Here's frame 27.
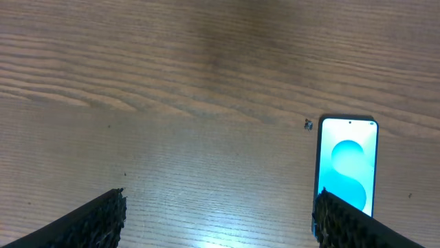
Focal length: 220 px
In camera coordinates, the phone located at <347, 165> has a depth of 28.3 centimetres.
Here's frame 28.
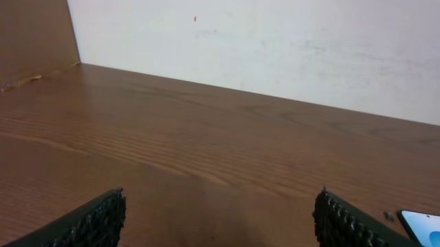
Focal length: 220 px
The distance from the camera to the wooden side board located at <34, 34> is 53.7 centimetres.
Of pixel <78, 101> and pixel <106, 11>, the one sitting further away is pixel <106, 11>.
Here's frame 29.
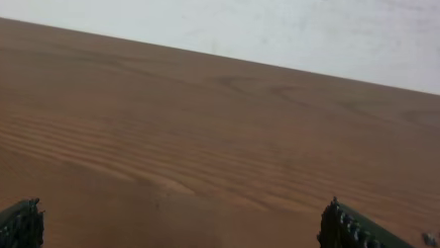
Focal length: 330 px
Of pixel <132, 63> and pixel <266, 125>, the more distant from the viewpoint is pixel <132, 63>.
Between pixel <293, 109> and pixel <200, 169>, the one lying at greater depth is pixel <293, 109>.
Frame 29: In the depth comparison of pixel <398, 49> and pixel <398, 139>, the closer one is pixel <398, 139>.
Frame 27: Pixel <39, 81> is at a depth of 28.2 centimetres.
